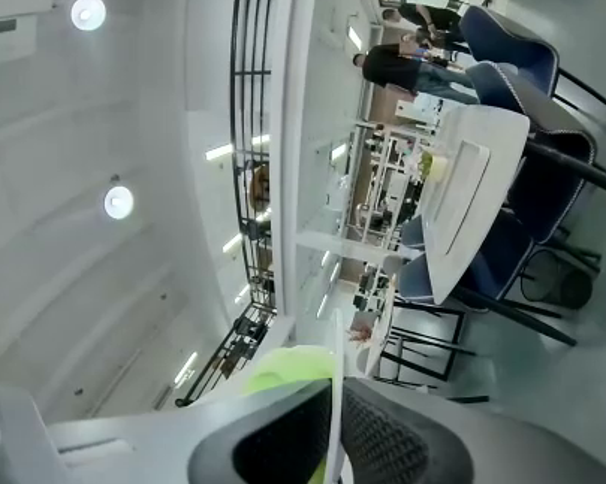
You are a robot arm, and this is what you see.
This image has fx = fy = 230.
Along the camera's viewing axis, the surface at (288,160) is 11.7 ft out.
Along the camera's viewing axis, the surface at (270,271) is 17.5 ft out.
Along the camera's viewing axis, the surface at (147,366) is 15.2 ft out.
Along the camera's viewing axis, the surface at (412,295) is 3.0 ft out.
